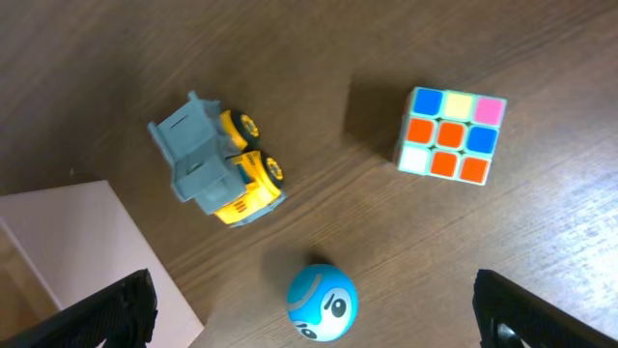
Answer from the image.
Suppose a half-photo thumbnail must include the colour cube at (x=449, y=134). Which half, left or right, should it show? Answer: Right
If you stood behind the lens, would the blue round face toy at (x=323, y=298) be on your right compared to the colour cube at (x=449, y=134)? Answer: No
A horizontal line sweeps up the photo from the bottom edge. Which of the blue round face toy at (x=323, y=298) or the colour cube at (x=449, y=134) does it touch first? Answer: The blue round face toy
